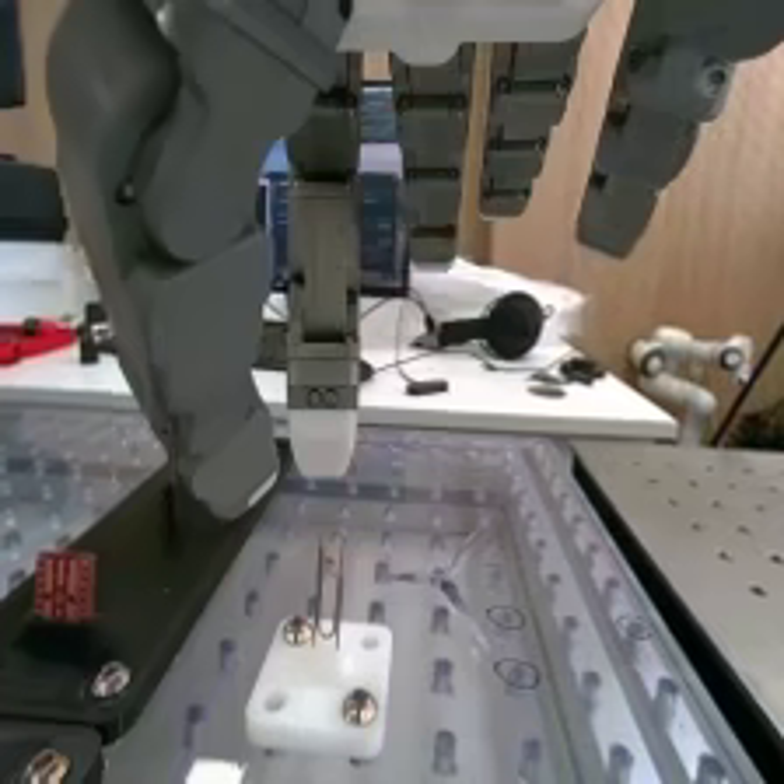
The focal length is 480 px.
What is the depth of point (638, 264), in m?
2.393
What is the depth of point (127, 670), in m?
0.145
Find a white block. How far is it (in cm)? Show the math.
Pixel: (299, 698)
Edge pixels: (255, 683), (388, 693)
Apparent size = sqrt((388 - 255)**2 + (693 - 683)**2) = 133 px
True size ~ 4.0 cm
Distance from the camera = focal length * true size / apparent size = 480 * 4.0 / 133 = 14.4 cm
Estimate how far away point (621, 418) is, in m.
0.642
